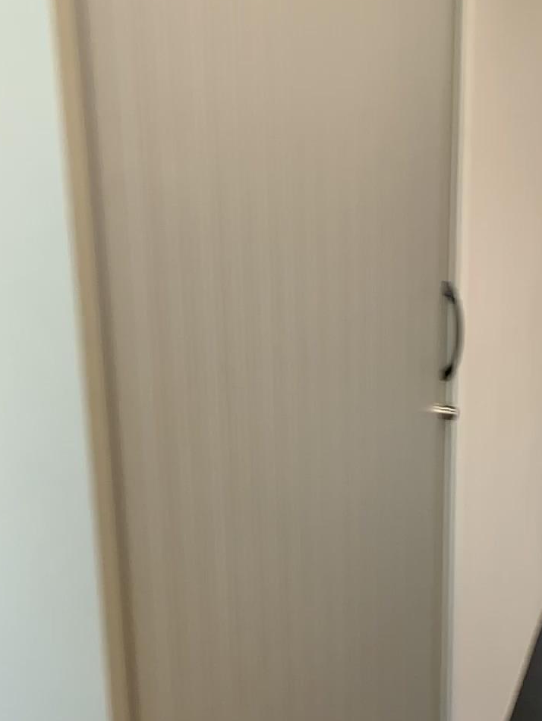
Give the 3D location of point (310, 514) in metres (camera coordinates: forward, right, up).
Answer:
(1.41, 0.05, -0.18)

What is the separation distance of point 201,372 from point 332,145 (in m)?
0.36

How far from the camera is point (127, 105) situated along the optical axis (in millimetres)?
969

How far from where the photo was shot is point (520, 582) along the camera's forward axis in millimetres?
2788

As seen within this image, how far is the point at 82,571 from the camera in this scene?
100cm

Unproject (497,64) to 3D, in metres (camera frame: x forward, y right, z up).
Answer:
(2.13, 0.40, 0.52)

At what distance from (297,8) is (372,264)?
0.37m

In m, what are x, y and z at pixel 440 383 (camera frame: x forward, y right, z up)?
(1.87, 0.26, -0.04)

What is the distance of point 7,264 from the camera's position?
919 millimetres

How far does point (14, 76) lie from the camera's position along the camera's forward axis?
0.87m

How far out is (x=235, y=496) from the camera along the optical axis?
1.22m

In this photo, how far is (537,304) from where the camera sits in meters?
2.75

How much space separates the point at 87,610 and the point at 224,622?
0.25 meters

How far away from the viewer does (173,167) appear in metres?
1.04

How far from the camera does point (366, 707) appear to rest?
66.3 inches
